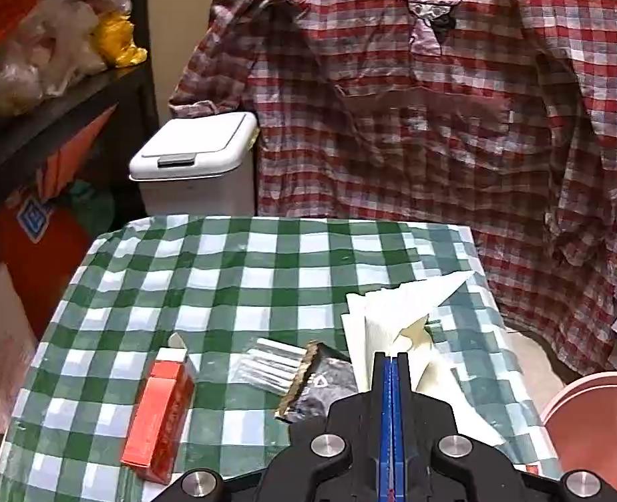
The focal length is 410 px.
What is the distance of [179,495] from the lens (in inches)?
2.55

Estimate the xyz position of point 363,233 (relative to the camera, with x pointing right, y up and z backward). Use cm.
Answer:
(6.6, 2.1, -48.9)

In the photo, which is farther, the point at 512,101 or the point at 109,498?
the point at 512,101

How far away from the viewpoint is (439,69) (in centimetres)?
59.8

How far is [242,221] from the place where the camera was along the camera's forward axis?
505 mm

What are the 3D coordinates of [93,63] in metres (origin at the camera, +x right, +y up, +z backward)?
(-0.430, 0.351, -0.654)

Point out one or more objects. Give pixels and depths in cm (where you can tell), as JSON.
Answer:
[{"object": "red box", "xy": [161, 414], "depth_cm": 26.7}, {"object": "red plaid shirt", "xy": [458, 93], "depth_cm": 57.9}, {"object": "white napkin", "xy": [411, 314], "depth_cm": 15.2}, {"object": "green checked table", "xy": [231, 281], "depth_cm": 42.8}, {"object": "white lidded bin", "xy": [191, 160], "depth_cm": 61.0}, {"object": "clear wrapper", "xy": [268, 371]}]

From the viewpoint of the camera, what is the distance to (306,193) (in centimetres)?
86.2

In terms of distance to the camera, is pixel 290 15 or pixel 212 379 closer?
pixel 212 379

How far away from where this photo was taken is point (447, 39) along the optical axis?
567 mm

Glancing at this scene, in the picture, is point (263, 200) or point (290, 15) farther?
point (263, 200)

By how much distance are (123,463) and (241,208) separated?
0.56m

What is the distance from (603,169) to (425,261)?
0.919 ft

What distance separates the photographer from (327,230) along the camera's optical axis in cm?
49.4

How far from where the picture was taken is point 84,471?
25.6 centimetres

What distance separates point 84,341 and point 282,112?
56.2 cm

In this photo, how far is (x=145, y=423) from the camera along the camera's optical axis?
26.2 centimetres

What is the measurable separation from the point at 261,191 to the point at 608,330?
27.08 inches
